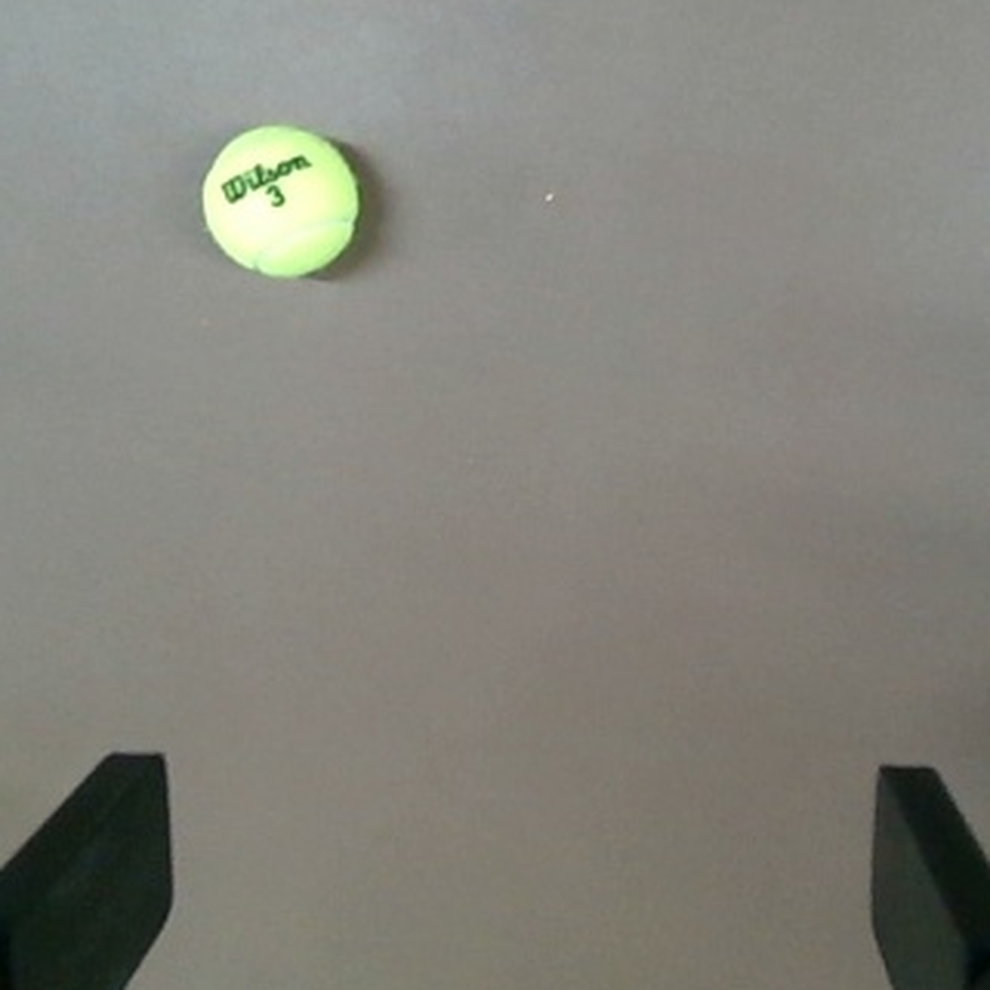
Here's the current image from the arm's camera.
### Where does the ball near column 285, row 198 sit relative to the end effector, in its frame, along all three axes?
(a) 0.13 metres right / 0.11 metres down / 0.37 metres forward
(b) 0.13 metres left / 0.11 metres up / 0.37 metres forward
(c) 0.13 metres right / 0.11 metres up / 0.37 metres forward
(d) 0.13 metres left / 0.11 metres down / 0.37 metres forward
(b)

